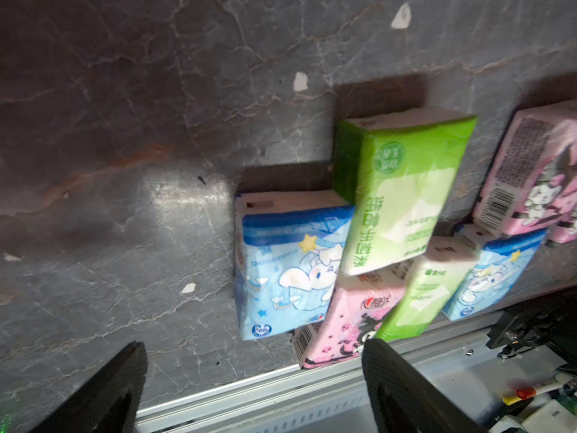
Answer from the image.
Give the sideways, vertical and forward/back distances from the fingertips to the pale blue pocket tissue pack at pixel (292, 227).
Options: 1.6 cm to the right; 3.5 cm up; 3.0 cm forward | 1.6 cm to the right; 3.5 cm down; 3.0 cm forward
1.6 cm to the right; 3.5 cm up; 3.0 cm forward
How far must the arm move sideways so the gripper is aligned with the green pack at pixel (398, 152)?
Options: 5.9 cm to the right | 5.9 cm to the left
5.9 cm to the right
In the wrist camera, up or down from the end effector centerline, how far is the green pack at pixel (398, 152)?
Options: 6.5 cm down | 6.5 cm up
6.5 cm up
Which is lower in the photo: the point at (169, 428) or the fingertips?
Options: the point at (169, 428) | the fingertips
the point at (169, 428)
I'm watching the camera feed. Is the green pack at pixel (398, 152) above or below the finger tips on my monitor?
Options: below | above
above
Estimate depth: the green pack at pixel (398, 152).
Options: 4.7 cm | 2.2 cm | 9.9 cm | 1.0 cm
9.9 cm
